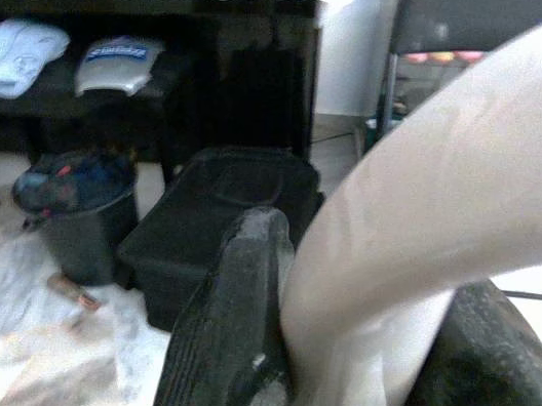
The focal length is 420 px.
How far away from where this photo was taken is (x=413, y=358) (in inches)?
2.38

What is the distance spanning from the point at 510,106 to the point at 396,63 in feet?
2.71

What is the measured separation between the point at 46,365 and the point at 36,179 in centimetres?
41.8

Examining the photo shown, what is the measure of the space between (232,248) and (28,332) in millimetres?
1068

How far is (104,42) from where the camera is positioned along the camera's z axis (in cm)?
101.0

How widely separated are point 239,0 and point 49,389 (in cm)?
90.7

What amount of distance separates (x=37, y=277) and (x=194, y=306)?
1179mm

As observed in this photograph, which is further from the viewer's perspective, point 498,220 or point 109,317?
point 109,317

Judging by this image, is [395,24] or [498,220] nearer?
[498,220]

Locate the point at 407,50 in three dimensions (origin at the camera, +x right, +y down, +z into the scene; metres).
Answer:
(0.261, -0.293, 0.812)

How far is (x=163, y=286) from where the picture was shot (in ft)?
2.74

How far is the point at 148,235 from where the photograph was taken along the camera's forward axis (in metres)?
0.86

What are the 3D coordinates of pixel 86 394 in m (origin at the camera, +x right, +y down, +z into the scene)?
(-0.378, 0.393, 0.832)

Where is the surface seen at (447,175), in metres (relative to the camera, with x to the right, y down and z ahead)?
(0.026, -0.004, 0.062)

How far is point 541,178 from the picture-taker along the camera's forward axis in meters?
0.06

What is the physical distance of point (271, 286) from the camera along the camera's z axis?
6.4cm

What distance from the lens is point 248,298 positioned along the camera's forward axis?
0.06 meters

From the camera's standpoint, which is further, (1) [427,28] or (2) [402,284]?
(1) [427,28]

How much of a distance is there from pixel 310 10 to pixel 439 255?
914 millimetres

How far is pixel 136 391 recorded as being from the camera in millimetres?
838

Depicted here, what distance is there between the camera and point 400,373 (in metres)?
0.06
